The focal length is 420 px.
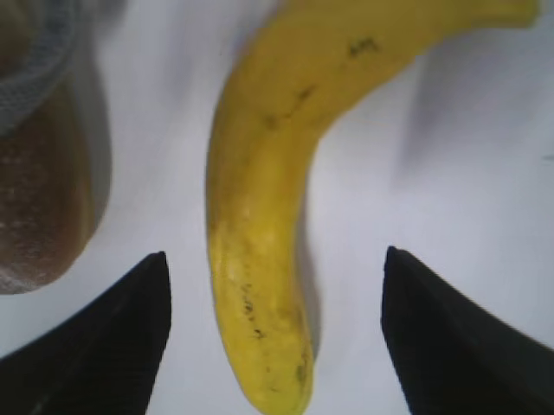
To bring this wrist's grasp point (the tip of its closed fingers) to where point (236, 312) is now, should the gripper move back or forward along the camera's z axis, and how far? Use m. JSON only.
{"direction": "forward", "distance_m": 0.034}

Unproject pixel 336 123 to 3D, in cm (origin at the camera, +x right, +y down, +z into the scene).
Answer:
(2.1, -2.5, 15.8)

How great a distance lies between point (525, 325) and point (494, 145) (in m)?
0.08

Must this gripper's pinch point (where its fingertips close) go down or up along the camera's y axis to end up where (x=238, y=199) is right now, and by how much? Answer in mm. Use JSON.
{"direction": "up", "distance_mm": 23}

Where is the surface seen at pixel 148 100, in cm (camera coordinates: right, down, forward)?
(-5.1, -3.5, 16.6)

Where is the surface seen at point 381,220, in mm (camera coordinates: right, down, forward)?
(41, 12, 172)

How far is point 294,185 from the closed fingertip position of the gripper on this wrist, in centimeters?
3.3

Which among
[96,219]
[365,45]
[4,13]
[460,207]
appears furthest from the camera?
[96,219]

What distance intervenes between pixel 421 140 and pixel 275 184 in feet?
0.20

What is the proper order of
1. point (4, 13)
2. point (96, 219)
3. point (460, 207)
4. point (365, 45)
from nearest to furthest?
point (365, 45) → point (4, 13) → point (460, 207) → point (96, 219)

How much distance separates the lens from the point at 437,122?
0.501 feet

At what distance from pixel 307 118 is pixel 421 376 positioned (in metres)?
0.07

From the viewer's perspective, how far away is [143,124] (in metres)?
0.17

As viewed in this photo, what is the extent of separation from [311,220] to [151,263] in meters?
0.08

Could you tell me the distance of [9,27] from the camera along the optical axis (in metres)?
0.13

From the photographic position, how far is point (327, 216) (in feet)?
0.57

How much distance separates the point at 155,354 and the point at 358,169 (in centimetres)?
9.8

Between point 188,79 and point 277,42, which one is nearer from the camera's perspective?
point 277,42

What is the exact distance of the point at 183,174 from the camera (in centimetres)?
17.7

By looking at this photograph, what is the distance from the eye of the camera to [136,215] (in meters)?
0.19

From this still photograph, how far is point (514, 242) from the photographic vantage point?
0.17 meters

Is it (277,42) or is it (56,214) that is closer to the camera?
(277,42)

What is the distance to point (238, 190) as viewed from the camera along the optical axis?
13.5 centimetres

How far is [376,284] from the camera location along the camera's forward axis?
0.606ft

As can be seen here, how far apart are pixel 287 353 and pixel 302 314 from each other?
1.6 cm

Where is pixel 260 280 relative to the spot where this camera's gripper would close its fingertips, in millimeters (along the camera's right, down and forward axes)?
(-5, 6, 28)

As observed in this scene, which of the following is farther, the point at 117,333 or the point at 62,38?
the point at 62,38
